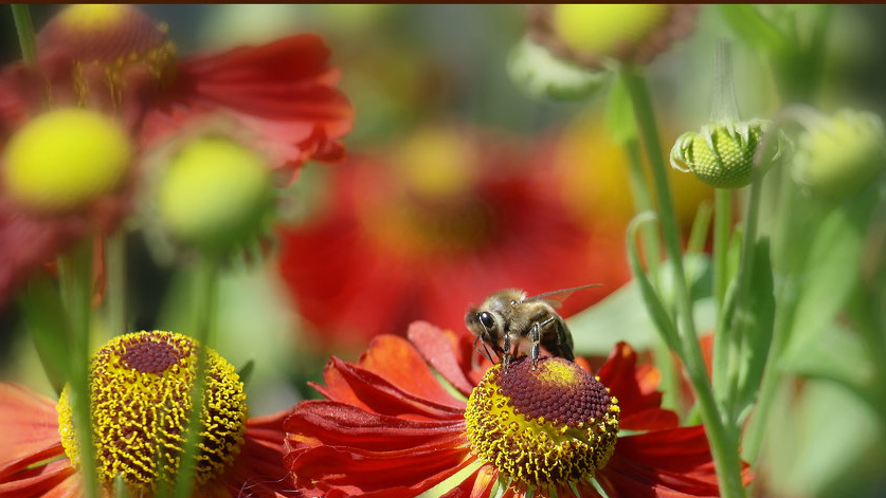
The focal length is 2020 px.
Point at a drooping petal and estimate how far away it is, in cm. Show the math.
Position in the image: (260, 99)
Endpoints: (159, 97), (351, 106)
Apparent size = √((351 - 159)² + (106 - 97)²) = 192 px
Actual size ≈ 2.2 cm
Depth = focal length · actual size / apparent size = 2020 · 2.2 / 192 = 23.1 cm
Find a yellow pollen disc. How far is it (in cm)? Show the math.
Position in the image: (157, 408)
Endpoints: (57, 416), (245, 404)
Apparent size = √((245 - 57)² + (416 - 404)²) = 188 px
Actual size ≈ 1.9 cm
Depth = focal length · actual size / apparent size = 2020 · 1.9 / 188 = 20.4 cm
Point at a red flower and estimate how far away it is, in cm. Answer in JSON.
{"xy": [516, 489], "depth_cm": 21.0}
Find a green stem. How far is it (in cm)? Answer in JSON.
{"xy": [89, 481], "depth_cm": 16.8}
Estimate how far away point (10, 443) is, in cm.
21.4
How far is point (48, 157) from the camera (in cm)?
17.3
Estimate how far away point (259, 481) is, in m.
0.210
